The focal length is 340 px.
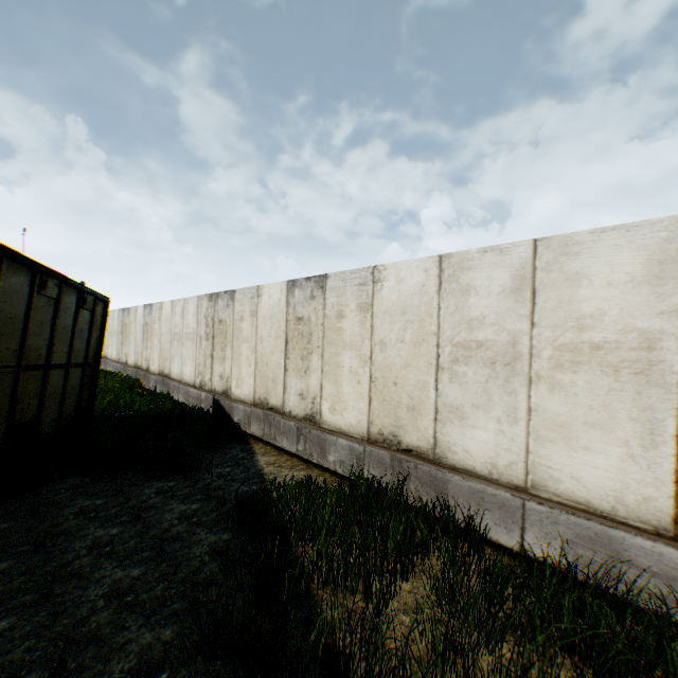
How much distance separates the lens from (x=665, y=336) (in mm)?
3125

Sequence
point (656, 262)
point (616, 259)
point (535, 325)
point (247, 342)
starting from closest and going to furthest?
point (656, 262) → point (616, 259) → point (535, 325) → point (247, 342)

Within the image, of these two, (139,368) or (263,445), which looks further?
(139,368)

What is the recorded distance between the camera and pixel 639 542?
3184 millimetres

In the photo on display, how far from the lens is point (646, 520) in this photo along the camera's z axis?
3180mm

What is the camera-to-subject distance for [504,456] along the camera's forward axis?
4.10m

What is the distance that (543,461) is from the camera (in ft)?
12.5

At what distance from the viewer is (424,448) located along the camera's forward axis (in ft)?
16.0

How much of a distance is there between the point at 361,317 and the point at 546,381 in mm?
2928

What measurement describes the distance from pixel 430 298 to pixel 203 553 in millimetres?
4329

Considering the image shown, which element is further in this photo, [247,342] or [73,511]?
[247,342]

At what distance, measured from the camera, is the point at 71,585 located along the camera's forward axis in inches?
133

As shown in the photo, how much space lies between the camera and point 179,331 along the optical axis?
12.0 meters

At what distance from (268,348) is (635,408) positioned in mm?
6464

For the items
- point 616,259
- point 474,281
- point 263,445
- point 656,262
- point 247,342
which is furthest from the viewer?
point 247,342

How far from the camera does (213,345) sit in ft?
32.9

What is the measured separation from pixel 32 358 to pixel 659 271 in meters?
8.42

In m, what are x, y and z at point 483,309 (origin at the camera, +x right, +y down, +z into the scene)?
(1.85, -0.37, 4.34)

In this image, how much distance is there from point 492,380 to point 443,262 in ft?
5.72

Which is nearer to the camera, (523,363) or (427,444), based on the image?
(523,363)

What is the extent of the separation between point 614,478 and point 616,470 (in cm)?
8

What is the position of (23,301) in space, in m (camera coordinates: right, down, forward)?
(-4.78, -0.57, 5.14)

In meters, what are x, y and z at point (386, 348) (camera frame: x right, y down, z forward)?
(0.76, 0.14, 5.43)
